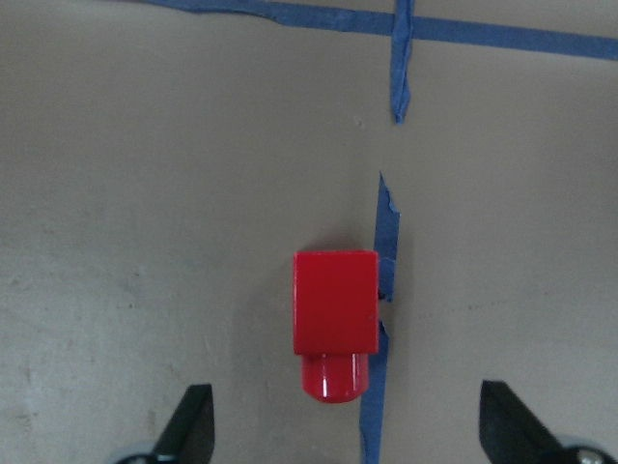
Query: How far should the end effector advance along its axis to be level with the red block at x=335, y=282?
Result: about 0.8cm
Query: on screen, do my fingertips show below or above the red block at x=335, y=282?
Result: below
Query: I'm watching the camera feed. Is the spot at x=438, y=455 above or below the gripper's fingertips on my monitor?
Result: below
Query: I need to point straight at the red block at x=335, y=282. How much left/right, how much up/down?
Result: 0.3cm left, 3.9cm up
